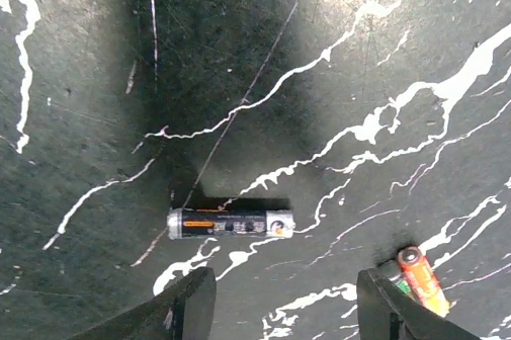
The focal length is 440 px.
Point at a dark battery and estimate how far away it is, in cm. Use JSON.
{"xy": [199, 223], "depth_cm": 14.7}
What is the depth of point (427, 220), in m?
0.175
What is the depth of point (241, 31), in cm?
11.7
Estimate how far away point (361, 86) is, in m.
0.133
